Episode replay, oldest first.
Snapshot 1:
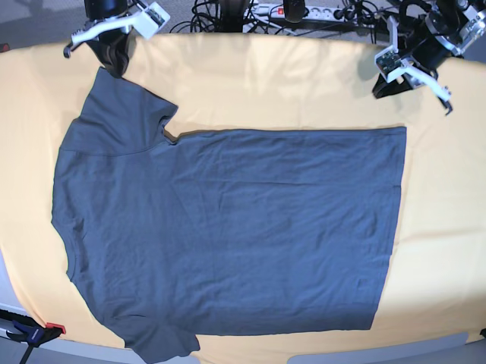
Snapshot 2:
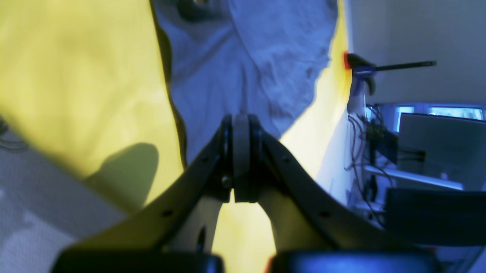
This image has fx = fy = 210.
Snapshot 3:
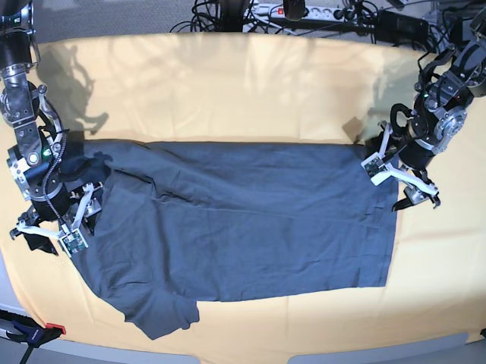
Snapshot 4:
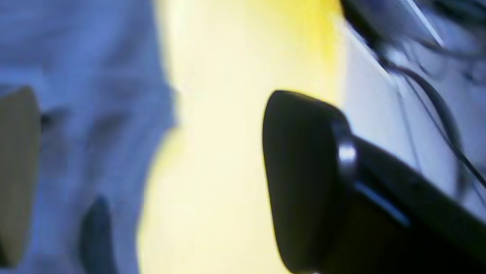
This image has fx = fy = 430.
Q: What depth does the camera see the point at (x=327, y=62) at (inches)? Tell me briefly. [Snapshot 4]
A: 19.1 inches.
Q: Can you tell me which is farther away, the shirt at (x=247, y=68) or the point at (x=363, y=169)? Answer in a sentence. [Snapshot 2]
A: The farther one is the point at (x=363, y=169).
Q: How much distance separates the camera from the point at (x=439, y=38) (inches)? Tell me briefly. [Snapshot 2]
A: Depth: 23.6 inches.
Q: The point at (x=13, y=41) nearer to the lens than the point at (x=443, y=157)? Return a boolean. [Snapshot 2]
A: true
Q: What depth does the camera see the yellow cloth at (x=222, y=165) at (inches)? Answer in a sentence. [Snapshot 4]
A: It's roughly 13.1 inches from the lens.
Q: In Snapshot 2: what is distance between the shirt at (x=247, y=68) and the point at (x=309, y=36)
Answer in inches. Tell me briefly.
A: Roughly 9.4 inches.
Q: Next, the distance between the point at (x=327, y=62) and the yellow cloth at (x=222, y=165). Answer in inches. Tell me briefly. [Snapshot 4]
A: ~8.2 inches
